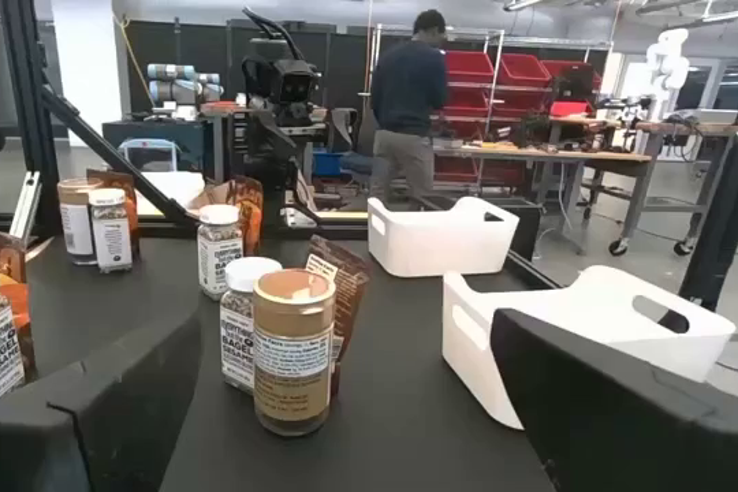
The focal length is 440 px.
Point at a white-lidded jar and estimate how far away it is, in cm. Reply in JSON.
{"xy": [239, 323], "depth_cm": 35.0}
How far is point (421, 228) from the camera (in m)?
0.592
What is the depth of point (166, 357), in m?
0.083
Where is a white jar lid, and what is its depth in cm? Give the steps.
Location: (215, 213)
Opposite edges: (200, 215), (238, 215)
Size in the image = 238 − 200 = 38 px
Physical size ≈ 4.3 cm
Distance from the camera = focal length × physical size / size in the image = 440 × 4.3 / 38 = 49.8 cm
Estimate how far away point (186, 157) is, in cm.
274.4
